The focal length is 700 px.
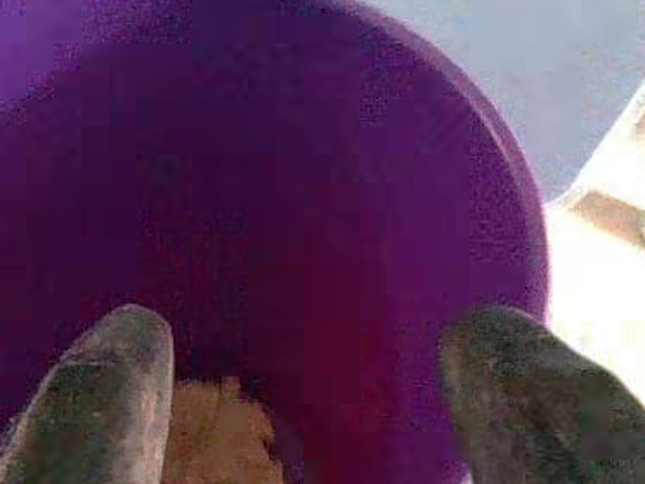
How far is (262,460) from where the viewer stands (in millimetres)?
475

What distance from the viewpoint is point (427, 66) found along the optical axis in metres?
0.265

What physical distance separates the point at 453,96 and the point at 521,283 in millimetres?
78

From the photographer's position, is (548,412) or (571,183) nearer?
(548,412)

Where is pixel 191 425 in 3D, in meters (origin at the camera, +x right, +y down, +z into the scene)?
(-0.093, 0.132, 0.486)

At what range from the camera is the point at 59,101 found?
0.330 meters

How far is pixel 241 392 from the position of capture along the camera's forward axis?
0.503 meters

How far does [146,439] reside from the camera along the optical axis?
70 millimetres

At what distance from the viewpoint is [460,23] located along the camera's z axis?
0.378 meters

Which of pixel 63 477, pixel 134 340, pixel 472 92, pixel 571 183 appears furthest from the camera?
pixel 571 183

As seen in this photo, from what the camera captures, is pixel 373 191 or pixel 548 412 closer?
pixel 548 412

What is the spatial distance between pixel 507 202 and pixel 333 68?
0.110 meters

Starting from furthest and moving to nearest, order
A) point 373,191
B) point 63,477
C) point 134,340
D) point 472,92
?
1. point 373,191
2. point 472,92
3. point 134,340
4. point 63,477

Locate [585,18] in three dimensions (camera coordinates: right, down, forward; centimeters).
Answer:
(12.4, -10.5, 35.4)

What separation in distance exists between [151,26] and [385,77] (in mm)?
112

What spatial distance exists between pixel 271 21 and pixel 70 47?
9.4 centimetres

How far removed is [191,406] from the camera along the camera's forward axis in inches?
19.41

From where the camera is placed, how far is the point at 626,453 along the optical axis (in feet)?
0.216

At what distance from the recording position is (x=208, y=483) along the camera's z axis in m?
0.464

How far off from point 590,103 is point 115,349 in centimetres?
34.9

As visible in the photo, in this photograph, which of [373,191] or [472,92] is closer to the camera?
[472,92]

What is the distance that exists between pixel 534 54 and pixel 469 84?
0.135 meters

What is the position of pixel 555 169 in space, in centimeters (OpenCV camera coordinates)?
(12.7, -3.9, 40.3)
